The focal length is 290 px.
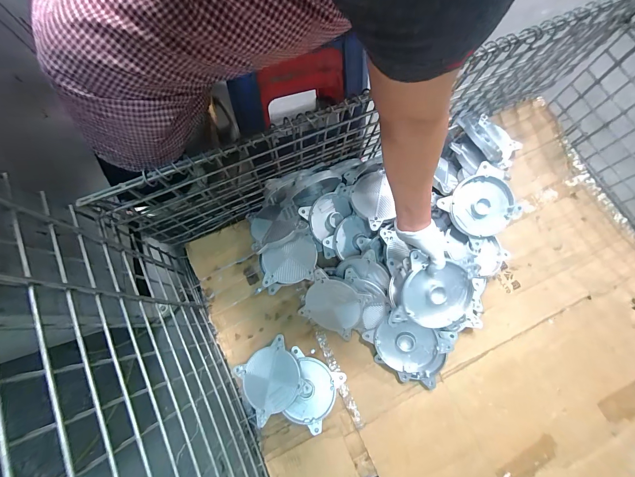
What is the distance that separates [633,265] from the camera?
74.8 cm

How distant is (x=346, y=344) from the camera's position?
0.713 meters

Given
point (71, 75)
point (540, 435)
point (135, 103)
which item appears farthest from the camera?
point (540, 435)

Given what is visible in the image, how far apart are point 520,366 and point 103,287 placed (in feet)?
2.871

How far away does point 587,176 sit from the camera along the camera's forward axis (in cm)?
83.3

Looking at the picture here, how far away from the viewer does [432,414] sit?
0.678 meters

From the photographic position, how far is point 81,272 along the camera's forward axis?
0.397 meters

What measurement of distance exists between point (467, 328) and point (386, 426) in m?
0.303

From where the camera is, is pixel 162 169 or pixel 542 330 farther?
pixel 542 330

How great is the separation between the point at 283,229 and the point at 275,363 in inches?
12.41

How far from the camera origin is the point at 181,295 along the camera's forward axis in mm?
681

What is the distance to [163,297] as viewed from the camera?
589 mm

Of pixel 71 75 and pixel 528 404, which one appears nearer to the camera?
pixel 71 75

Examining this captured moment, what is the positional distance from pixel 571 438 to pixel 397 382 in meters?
0.383

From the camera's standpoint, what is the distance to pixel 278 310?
733 mm

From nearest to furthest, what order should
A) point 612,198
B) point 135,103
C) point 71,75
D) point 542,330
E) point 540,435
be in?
point 71,75
point 135,103
point 540,435
point 542,330
point 612,198

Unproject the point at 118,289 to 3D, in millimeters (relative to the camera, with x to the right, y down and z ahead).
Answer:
(-316, 81, 456)

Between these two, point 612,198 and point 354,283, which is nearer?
point 354,283

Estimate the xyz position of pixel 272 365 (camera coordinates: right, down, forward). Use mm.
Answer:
(-103, 296, 669)

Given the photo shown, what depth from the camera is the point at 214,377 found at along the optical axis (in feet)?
2.025

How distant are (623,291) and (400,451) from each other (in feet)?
2.246

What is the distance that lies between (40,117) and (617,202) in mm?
1493

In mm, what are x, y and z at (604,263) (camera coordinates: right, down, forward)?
(753, 66, 754)
